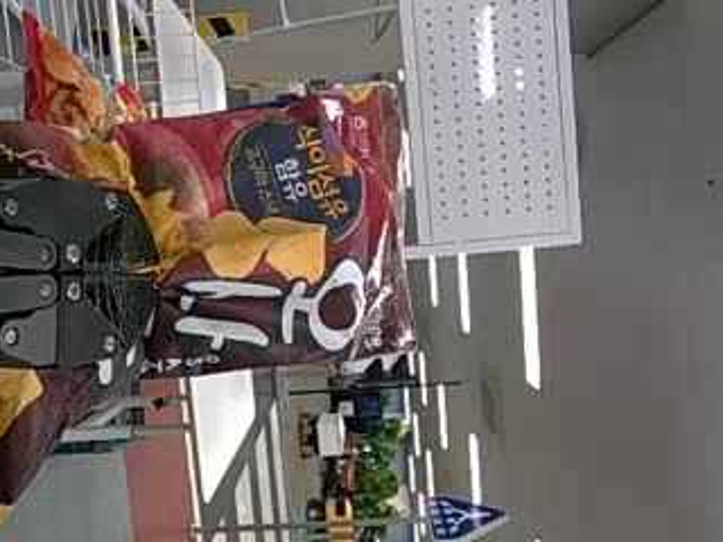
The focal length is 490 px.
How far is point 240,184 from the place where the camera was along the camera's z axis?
9.02 inches

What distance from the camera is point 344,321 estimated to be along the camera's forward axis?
24.4 cm

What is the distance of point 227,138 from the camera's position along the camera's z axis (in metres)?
0.232

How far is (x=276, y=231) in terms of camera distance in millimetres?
227

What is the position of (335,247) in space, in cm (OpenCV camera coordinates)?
(-1.3, -1.1, 23.7)

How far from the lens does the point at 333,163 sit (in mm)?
242

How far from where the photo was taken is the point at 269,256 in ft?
0.737

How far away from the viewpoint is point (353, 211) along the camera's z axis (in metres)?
0.241

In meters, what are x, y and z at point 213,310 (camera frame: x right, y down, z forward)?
(-0.067, 0.018, 0.218)

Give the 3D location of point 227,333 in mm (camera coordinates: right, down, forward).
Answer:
(-63, 29, 223)

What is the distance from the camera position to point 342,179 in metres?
0.241

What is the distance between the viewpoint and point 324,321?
23.9 cm
